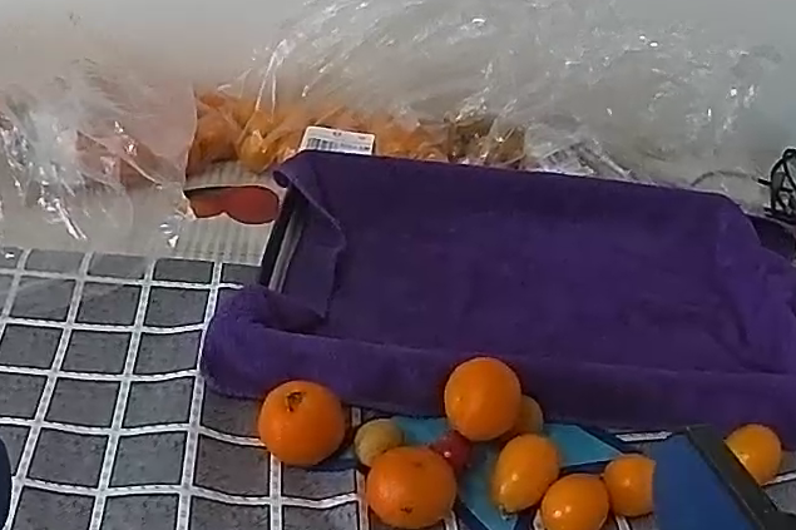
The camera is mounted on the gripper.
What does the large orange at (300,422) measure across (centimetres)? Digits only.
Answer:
4.2
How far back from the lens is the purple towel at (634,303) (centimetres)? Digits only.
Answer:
47.0
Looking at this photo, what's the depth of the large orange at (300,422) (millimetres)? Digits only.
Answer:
352
